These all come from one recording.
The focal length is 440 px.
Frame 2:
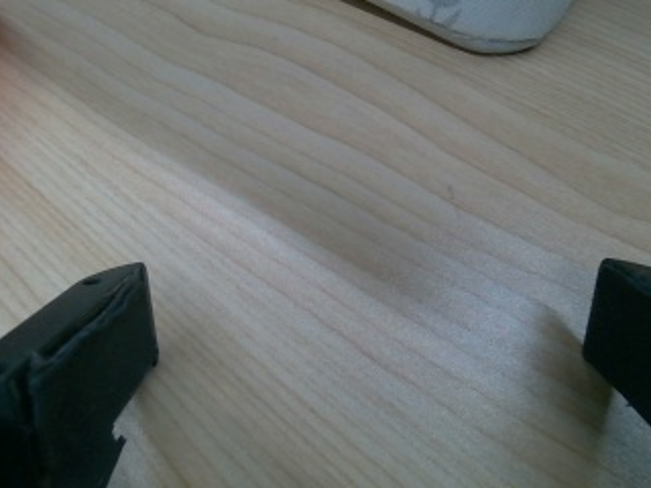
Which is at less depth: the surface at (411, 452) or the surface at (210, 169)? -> The surface at (411, 452).
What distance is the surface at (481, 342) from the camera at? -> 9.7 centimetres.
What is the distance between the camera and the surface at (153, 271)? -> 10.5 centimetres.
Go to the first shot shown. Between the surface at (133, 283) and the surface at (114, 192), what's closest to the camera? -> The surface at (133, 283).
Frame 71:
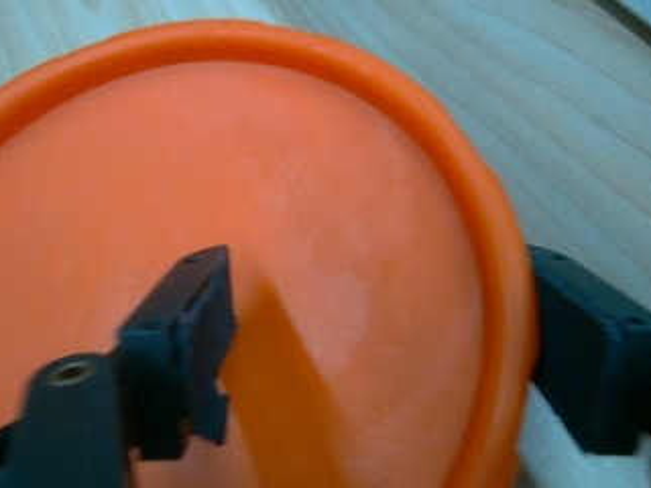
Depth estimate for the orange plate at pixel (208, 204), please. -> 10.1 centimetres.
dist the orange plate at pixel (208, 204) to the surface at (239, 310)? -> 2.6 centimetres.
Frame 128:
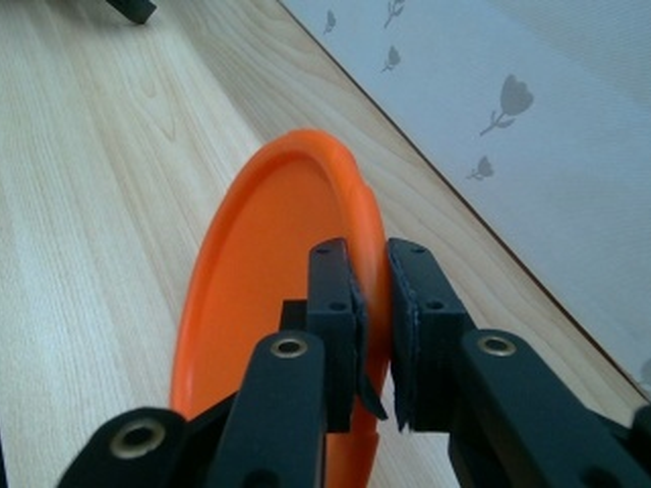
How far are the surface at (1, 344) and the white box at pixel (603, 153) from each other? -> 28.7 centimetres.
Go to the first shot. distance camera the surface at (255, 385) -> 9.3 centimetres.
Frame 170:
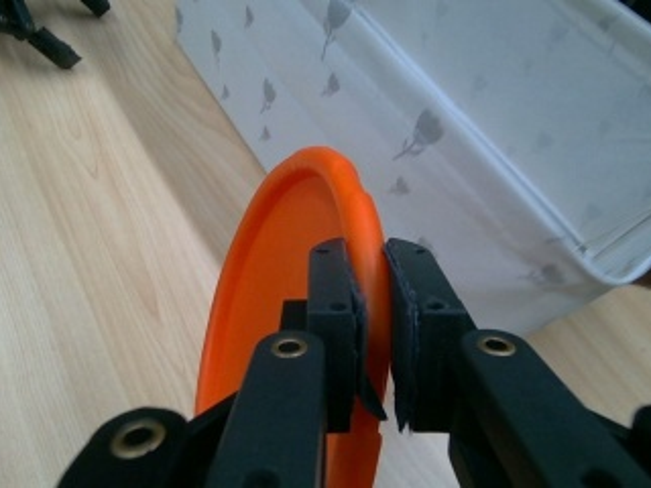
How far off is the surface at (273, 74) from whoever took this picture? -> 34.3 centimetres.
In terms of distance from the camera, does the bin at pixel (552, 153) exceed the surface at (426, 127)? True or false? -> True.
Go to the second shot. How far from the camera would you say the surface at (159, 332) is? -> 6.1 centimetres.
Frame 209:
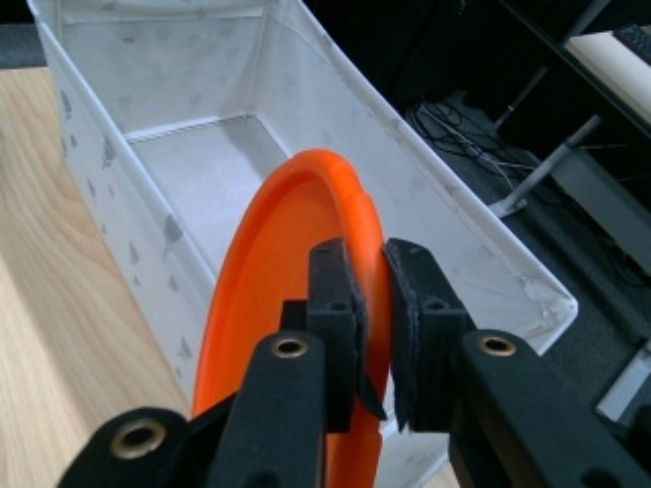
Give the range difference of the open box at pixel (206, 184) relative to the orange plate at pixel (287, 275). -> 35.0 centimetres.
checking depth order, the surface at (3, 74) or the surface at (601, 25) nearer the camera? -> The surface at (3, 74).
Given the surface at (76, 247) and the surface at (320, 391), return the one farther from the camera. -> The surface at (76, 247).
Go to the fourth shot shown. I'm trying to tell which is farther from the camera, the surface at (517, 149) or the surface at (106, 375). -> The surface at (517, 149).
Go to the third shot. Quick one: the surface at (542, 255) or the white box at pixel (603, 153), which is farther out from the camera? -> The surface at (542, 255).
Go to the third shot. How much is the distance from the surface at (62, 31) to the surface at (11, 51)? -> 4.1 centimetres.
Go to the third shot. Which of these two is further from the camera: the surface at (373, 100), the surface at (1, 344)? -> The surface at (373, 100).
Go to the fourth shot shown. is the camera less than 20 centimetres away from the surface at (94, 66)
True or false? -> False.
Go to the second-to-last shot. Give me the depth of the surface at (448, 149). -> 23.0 centimetres.
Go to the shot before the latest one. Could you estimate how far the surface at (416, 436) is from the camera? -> 33.1 centimetres.
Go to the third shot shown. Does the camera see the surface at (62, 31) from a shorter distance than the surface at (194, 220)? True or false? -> False.
